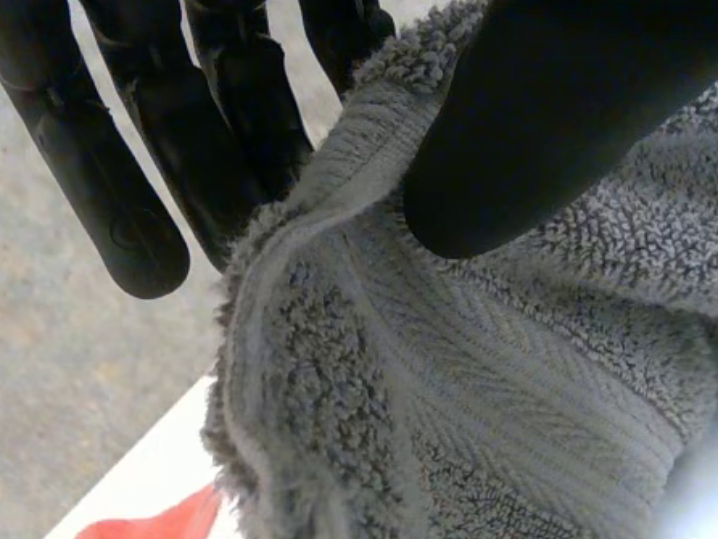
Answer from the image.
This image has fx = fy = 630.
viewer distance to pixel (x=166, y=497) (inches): 17.1
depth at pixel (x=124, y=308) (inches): 21.8
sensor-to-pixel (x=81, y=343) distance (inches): 21.2
